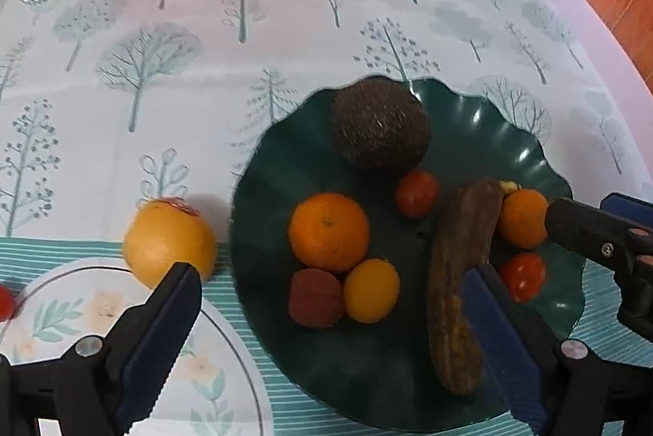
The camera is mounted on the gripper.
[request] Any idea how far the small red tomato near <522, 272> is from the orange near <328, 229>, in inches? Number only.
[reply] 4.9
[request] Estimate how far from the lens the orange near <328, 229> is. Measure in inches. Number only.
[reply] 8.1
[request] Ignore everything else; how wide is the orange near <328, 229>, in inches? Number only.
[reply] 1.8
